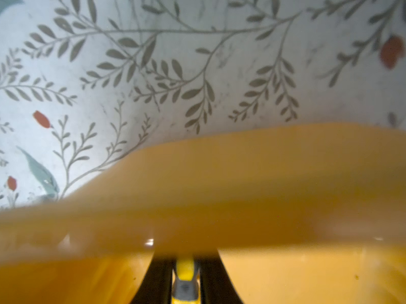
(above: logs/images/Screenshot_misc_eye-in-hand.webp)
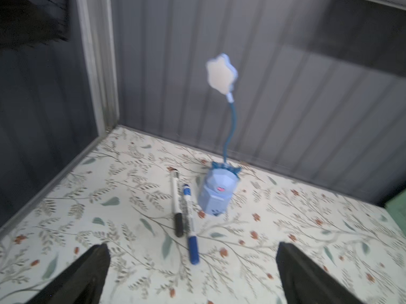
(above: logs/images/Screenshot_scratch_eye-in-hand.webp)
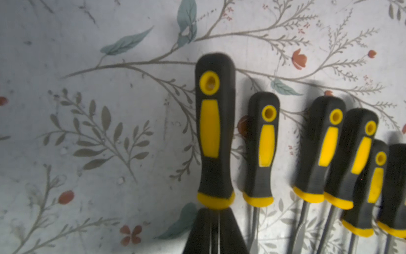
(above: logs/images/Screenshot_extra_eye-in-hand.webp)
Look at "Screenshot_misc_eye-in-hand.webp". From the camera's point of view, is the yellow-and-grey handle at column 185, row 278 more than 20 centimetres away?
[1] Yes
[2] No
2
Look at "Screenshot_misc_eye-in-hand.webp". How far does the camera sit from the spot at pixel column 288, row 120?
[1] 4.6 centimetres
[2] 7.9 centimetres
2
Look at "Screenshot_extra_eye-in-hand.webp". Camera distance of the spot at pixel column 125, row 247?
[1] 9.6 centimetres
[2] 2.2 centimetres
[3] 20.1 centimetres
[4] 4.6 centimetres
1
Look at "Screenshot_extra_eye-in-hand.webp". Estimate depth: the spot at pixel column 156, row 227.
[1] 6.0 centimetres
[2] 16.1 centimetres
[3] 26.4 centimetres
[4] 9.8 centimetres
4
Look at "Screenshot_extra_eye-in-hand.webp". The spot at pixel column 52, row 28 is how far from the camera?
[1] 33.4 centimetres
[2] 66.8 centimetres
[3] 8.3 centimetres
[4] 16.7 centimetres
3
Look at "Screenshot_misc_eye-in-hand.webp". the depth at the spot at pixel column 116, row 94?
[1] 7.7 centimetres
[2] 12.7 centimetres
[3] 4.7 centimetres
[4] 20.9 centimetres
1
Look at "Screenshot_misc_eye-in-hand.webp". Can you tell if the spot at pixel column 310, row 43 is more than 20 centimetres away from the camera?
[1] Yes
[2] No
2
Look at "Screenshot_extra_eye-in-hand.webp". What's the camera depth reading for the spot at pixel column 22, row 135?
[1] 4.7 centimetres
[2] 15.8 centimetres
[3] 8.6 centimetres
3
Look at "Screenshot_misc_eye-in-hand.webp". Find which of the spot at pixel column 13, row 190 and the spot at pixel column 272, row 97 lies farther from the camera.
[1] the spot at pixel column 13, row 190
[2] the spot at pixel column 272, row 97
1
